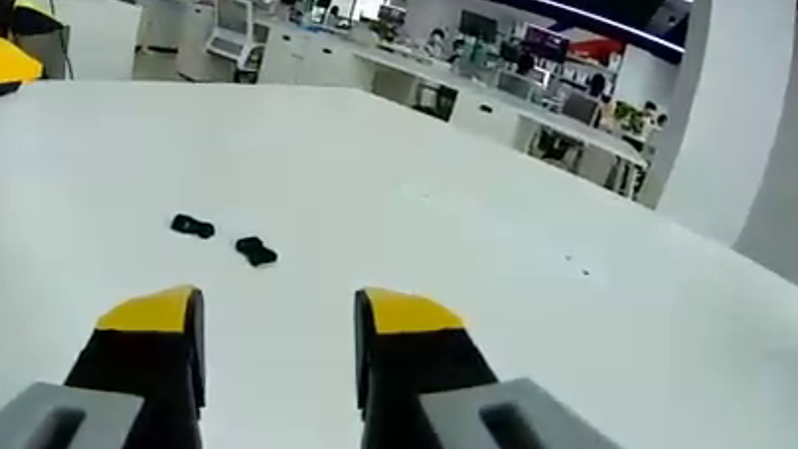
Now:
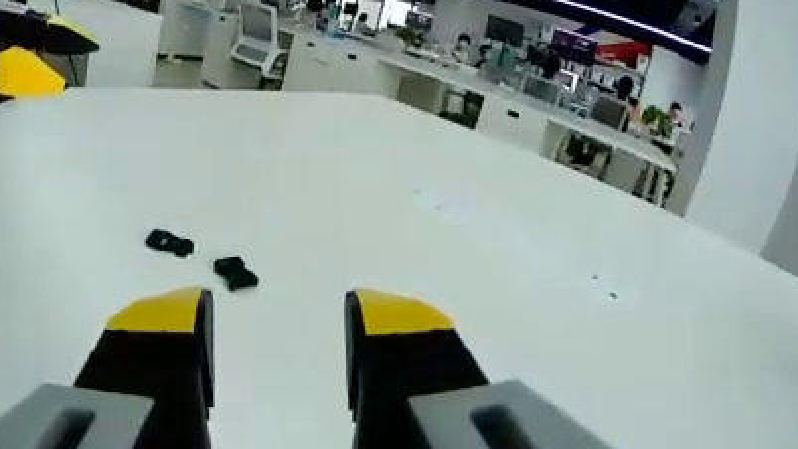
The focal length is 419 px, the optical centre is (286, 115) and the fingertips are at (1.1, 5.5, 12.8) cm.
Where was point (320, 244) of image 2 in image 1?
[321, 231]
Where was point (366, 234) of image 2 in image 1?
[360, 223]
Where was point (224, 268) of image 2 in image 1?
[244, 247]
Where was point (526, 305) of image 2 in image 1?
[510, 288]
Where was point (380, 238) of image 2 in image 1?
[373, 227]
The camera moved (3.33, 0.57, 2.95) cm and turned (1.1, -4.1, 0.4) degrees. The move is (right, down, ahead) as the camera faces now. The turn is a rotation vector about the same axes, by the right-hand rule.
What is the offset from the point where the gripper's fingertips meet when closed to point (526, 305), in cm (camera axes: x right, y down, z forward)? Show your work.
Match in image 1: (510, 288)
Lens distortion: too large to triangulate
Depth: about 27.7 cm
Right of the camera: about 19.7 cm
Down from the camera: about 15.6 cm
Offset = (right, down, depth) - fingertips = (19.7, 15.6, 27.7) - (1.1, 5.5, 12.8) = (18.6, 10.1, 14.9) cm
Is that point where the fingertips would close? no
